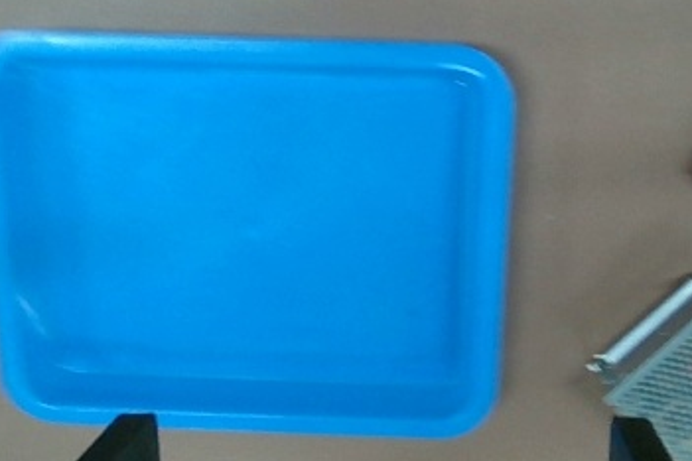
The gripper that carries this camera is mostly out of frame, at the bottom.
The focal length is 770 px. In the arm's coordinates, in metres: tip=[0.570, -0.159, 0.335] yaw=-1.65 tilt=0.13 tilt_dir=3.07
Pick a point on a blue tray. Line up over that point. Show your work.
Blue tray: at (249, 235)
Spot straight below the gripper: (415, 154)
Gap right in the picture: about -0.112 m
Gap up in the picture: about -0.054 m
Picture right, in the arm's axes = (cos(yaw), sin(yaw)) = (cos(-1.65), sin(-1.65)) = (-0.079, -0.997)
Picture up, in the arm's axes = (-sin(yaw), cos(yaw)) = (0.997, -0.079)
Move = gap right * picture right + gap up * picture up = -0.112 * (-0.079, -0.997) + (-0.054) * (0.997, -0.079) = (-0.045, 0.116) m
Target = tip + move = (0.570, -0.159) + (-0.045, 0.116) = (0.525, -0.043) m
Distance to move = sqrt((-0.045)^2 + 0.116^2) = 0.124 m
Lined up before moving (within 0.02 m)? 0.124 >= 0.02, so no
